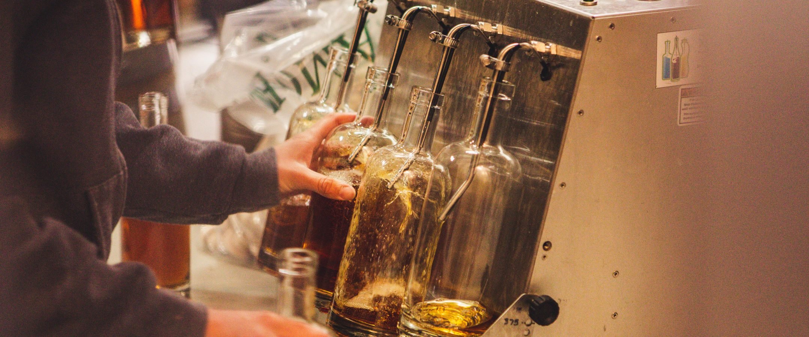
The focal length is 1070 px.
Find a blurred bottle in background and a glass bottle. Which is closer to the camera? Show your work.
Blurred bottle in background: at (154, 234), depth ≈ 143.8 cm
Glass bottle: at (382, 234), depth ≈ 122.5 cm
Depths: 122.5 < 143.8
Closer to the camera: glass bottle
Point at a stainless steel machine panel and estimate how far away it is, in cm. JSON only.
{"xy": [624, 192], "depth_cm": 119.1}
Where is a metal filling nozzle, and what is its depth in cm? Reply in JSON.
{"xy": [488, 108], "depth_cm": 118.5}
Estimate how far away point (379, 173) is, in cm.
122.9
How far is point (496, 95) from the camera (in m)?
1.182
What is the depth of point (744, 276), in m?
1.245
